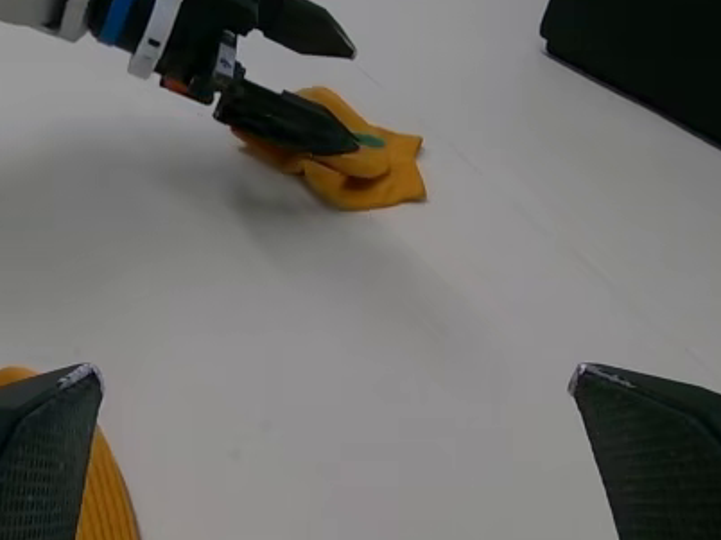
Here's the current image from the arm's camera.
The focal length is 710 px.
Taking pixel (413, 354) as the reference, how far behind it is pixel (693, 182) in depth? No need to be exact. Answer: 18 cm
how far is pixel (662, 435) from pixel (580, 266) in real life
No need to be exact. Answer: 31 cm
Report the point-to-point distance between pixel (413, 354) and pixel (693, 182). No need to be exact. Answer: 28 cm
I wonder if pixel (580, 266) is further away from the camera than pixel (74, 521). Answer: yes
